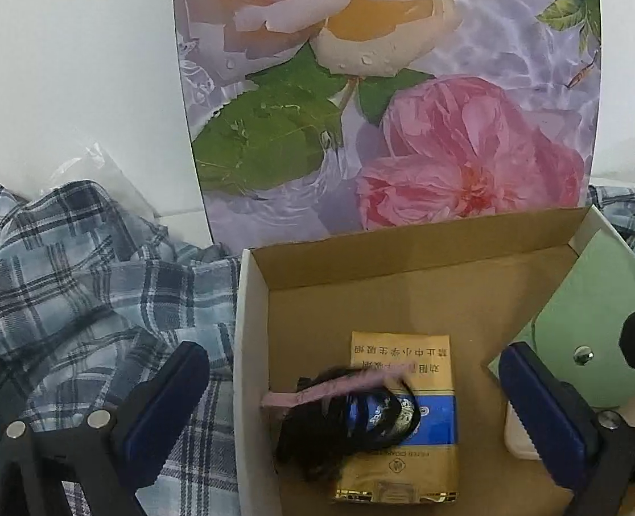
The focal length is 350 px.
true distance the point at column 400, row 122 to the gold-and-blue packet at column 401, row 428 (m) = 0.171
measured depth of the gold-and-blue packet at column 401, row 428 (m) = 0.134
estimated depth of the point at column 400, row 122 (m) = 0.200
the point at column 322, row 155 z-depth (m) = 0.215
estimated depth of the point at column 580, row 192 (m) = 0.212
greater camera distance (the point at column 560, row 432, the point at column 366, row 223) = point at column 366, row 223
